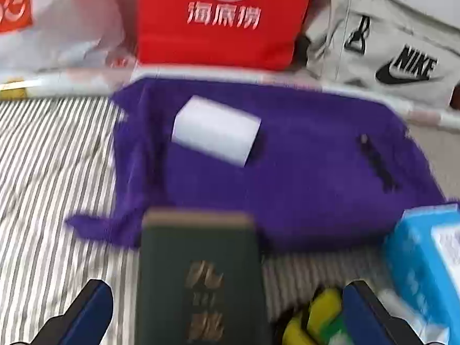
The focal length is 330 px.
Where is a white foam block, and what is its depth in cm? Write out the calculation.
Position in the image: (213, 128)
Edge pixels: (177, 115), (252, 143)
Span in pixels = √((252 - 177)² + (143 - 115)²) = 80 px
Real span ≈ 8.0 cm
Depth = focal length × real span / span in pixels = 330 × 8.0 / 80 = 33.0 cm
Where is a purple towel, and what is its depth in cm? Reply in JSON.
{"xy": [316, 190], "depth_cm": 33.0}
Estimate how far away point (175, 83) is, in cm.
35.8
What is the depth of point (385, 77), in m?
0.440
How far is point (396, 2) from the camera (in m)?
0.385
